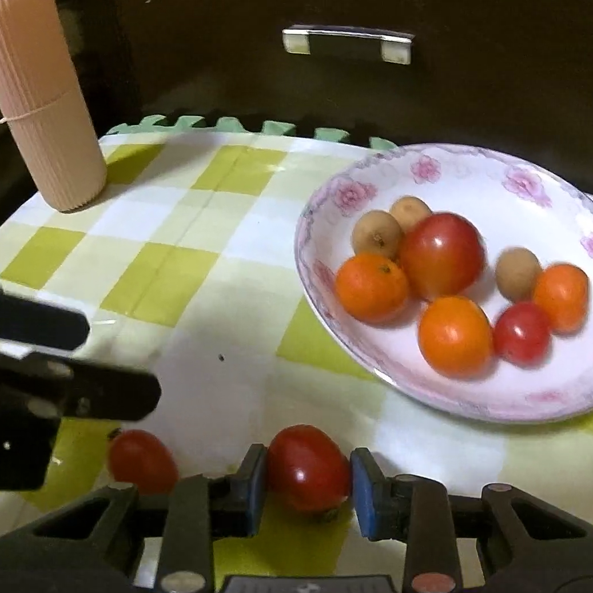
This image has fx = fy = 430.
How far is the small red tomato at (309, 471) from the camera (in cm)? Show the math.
Real size ~ 3.0 cm
Opposite edges: (309, 425), (309, 514)
Size in the image = 514 - 425 = 89 px
Depth = focal length * real size / size in the image = 430 * 3.0 / 89 = 14.5 cm
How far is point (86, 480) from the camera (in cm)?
17.3
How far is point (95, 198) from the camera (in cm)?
29.0
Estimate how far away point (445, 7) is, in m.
0.20
